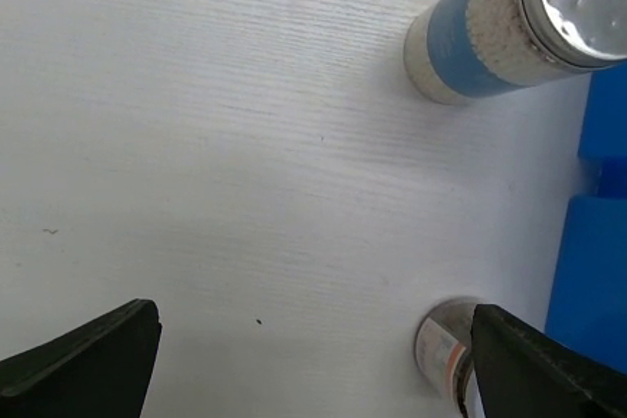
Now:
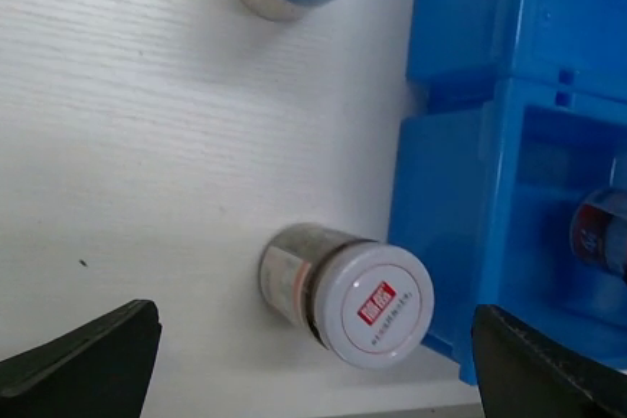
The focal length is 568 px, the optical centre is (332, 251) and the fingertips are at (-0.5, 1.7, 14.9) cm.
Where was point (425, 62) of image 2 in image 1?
[600, 144]
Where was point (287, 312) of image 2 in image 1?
[438, 386]
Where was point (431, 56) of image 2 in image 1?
[606, 140]
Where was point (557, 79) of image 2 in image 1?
out of view
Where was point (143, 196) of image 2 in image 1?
[313, 264]
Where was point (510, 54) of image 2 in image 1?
out of view
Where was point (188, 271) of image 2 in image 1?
[347, 335]
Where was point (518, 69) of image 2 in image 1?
out of view
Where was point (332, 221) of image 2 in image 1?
[489, 295]
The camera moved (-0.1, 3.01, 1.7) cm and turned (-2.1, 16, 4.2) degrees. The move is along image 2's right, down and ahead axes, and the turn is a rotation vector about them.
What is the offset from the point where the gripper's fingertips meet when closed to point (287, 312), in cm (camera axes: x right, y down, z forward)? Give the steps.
Same point in image 1: (438, 386)
Lens distortion: small
With the camera's turn undone = (438, 386) rotated by (2.1, -16, -4.2) degrees = (287, 360)
Disparity in y = 360 - 312 = 48 px
Pixels from centre = 360 - 251 = 109 px
Depth = (focal length · move down - pixels from centre · move ahead) / disparity = (568 · 3.01 - 109 · 1.7) / 48 = (1709.68 - 185.3) / 48 = 1524.38 / 48 = 31.8 cm
Right of the camera = (x - centre x) · depth / focal length = (287 - 332) · 31.8 / 568 = -2.5 cm
Down from the camera = (y - centre y) · depth / focal length = (312 - 251) · 31.8 / 568 = 3.4 cm
From the fingertips = (right, down, depth) - fingertips = (-2.5, 3.4, 31.8) - (-0.5, 1.7, 14.9) = (-2.0, 1.7, 16.9) cm
Is that point where the fingertips would close? no
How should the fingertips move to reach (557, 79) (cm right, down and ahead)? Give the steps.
Same point in image 1: out of view, so can't triangulate
Estimated depth ≈ 27.5 cm
Right of the camera = (x - centre x) · depth / focal length = (557 - 332) · 27.5 / 568 = 10.9 cm
Down from the camera = (y - centre y) · depth / focal length = (79 - 251) · 27.5 / 568 = -8.3 cm
From the fingertips = (right, down, depth) - fingertips = (10.9, -8.3, 27.5) - (-0.5, 1.7, 14.9) = (11.4, -10.0, 12.6) cm
Is that point where the fingertips would close? no
